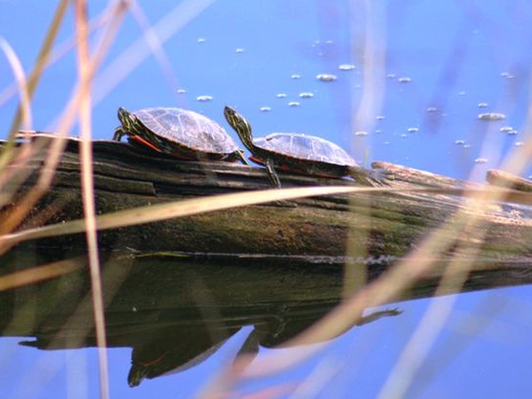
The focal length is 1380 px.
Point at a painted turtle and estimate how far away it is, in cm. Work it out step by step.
Position in the image: (300, 155)
Opposite edges: (226, 118), (383, 180)
Size in the image = sqrt((383 - 226)^2 + (180 - 118)^2) = 169 px
True size ≈ 20.5 cm
Distance from the camera = focal length * true size / size in the image = 1380 * 20.5 / 169 = 167.4 cm
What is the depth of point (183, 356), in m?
1.327
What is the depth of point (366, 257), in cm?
167.5
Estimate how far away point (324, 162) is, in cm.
165.6
